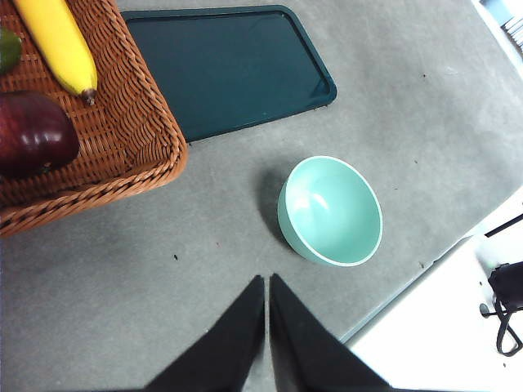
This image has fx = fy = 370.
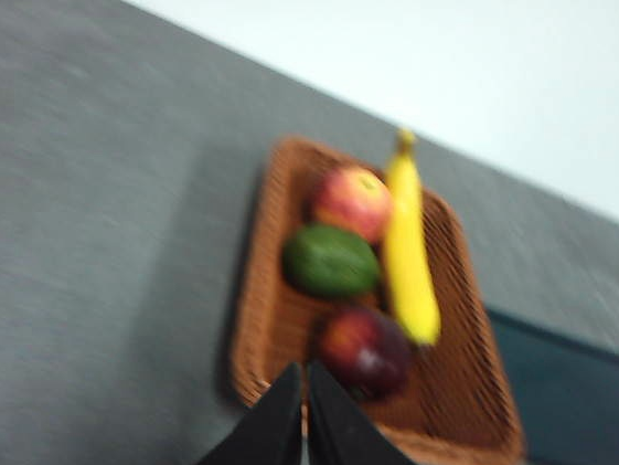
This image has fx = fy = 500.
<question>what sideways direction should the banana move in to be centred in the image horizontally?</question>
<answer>left</answer>
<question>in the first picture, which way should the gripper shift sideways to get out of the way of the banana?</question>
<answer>right</answer>
